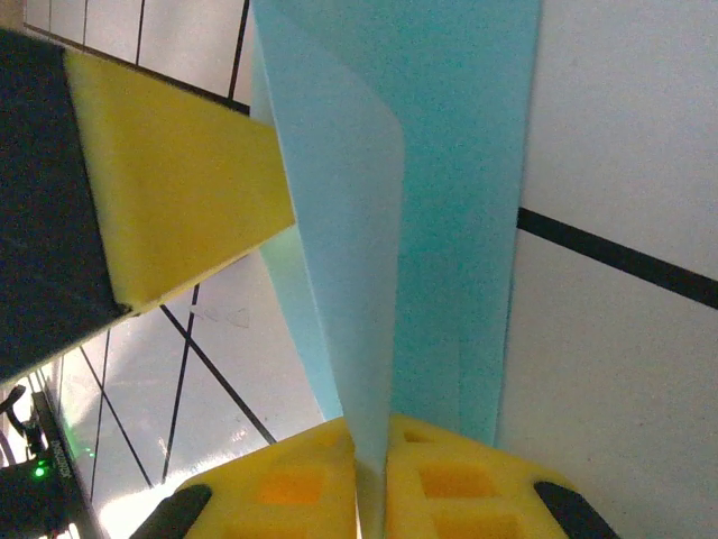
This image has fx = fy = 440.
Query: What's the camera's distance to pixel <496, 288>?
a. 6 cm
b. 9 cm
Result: b.
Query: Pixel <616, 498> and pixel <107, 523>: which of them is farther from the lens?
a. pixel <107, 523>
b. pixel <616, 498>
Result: a.
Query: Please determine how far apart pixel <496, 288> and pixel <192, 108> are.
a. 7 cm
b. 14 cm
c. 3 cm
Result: a.
